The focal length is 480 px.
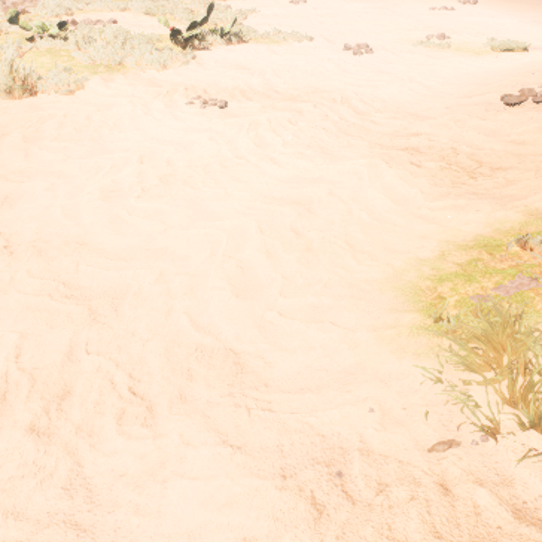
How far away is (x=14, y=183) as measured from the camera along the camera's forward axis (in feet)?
11.2

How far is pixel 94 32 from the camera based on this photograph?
7.61 metres

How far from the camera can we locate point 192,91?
5294 mm

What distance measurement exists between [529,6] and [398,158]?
13.0 m

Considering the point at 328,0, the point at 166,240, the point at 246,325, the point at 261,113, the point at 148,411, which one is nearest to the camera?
the point at 148,411

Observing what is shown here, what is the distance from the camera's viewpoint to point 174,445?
68.6 inches

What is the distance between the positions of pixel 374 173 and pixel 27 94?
3.81 m

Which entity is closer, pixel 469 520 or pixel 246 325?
pixel 469 520

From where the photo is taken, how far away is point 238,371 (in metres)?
2.03

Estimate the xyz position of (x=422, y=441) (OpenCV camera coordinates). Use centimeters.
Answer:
(47, 52, 156)

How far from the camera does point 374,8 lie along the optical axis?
37.0 feet

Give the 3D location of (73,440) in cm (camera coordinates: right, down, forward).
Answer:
(-69, 57, 184)

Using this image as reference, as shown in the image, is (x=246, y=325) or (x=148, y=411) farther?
(x=246, y=325)

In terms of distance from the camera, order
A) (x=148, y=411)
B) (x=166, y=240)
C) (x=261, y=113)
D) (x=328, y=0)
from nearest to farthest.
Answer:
(x=148, y=411) → (x=166, y=240) → (x=261, y=113) → (x=328, y=0)

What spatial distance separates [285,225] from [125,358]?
4.28 feet

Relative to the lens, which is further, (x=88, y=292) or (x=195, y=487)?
(x=88, y=292)

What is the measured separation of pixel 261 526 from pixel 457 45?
338 inches

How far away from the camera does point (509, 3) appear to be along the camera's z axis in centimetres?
1289

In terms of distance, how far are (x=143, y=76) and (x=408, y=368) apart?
5260 mm

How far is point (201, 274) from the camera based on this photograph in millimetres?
2634

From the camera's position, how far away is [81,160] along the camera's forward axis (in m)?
3.72

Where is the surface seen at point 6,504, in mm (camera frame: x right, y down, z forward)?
(-814, 702, 1676)

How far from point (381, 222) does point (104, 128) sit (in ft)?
9.04
